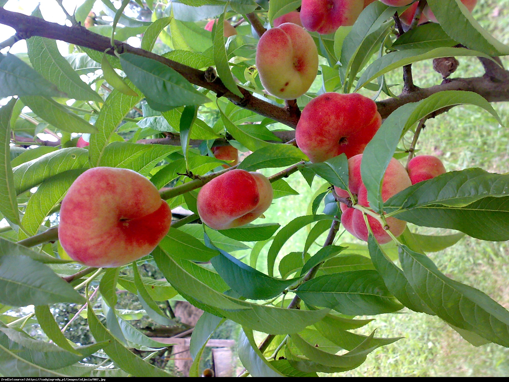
gripper opening for the peach fruit near <111, 218> (mm) = 63
sensor-to-peach fruit near <111, 218> distance (mm) = 291
